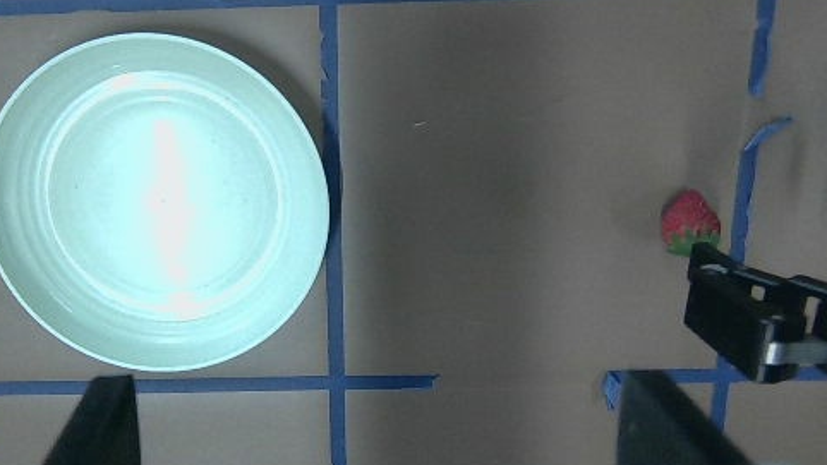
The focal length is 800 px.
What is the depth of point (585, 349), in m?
0.495
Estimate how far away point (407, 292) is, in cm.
48.9
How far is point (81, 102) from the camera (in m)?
0.455
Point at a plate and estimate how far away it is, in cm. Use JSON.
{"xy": [155, 194], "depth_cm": 47.1}
